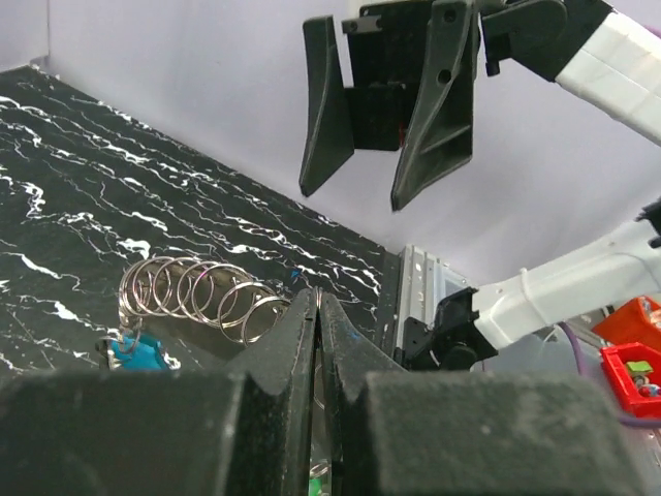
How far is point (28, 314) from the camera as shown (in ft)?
1.339

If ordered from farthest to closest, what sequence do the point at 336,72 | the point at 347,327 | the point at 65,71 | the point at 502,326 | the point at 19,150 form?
the point at 65,71 → the point at 19,150 → the point at 502,326 → the point at 336,72 → the point at 347,327

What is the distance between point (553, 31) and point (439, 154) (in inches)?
5.20

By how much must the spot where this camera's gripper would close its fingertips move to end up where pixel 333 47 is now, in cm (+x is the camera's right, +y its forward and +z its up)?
(0.9, 12.7, 15.9)

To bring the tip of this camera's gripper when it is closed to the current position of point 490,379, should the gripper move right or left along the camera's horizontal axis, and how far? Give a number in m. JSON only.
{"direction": "right", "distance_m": 0.016}

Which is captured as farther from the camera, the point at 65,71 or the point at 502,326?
the point at 65,71

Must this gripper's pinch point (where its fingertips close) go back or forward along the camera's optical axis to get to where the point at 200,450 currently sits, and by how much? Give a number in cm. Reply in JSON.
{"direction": "back", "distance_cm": 11.6}

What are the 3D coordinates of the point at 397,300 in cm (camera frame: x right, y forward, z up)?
(12.6, 69.0, -8.3)

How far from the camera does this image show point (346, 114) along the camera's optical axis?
0.308 metres

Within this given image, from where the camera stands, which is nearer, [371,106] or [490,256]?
[371,106]

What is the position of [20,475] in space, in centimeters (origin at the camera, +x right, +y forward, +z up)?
(-2.2, 2.9, -1.6)

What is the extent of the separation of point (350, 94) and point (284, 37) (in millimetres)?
363

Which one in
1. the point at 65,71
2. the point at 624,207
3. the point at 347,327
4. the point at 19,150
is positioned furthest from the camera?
the point at 65,71

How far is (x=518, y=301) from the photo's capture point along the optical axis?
0.445 metres

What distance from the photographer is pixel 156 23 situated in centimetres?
62.6

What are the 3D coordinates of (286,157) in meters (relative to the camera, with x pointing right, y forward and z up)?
(-0.065, 0.722, 0.167)

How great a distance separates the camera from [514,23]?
0.291 metres

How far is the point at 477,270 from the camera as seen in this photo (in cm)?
80.4

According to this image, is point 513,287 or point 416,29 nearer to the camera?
point 416,29

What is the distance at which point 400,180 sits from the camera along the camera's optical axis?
239 millimetres

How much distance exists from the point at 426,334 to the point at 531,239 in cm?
28.2

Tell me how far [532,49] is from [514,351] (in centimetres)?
56.9

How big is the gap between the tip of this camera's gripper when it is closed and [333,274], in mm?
504

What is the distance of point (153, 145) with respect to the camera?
680 millimetres

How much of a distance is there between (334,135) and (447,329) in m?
0.301

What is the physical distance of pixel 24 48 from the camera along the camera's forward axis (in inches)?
26.36

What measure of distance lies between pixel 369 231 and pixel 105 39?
561 millimetres
